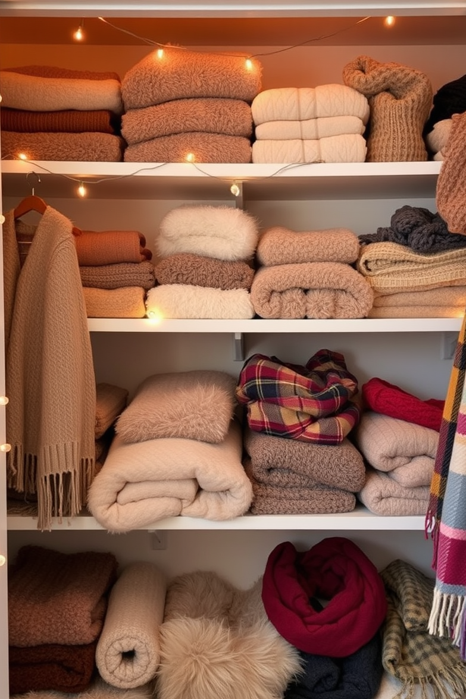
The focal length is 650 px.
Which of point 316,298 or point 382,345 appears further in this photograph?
point 382,345

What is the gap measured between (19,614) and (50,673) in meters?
0.15

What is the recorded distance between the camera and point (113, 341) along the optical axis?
1.85 metres

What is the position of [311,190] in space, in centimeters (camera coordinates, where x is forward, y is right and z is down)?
(166, 20, -41)

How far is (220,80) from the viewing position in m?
1.48

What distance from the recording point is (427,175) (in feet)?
4.78

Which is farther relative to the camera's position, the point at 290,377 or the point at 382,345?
the point at 382,345

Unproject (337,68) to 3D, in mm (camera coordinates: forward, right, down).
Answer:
(1779, 286, -767)

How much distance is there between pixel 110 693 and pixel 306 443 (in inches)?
28.2

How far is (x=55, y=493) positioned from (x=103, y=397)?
333 mm

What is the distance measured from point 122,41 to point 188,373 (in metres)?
0.91

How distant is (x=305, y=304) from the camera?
4.85 feet

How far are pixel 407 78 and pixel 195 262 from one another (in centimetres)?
63

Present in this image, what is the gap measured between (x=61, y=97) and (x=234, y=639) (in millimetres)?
1315

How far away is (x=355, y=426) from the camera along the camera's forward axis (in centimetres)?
165

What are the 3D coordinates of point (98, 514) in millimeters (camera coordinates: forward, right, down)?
(1395, -288, 354)

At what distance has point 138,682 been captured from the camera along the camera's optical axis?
1.45 metres

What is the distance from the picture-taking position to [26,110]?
1509mm

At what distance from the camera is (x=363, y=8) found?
132 centimetres

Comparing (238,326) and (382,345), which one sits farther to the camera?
(382,345)

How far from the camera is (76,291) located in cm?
140
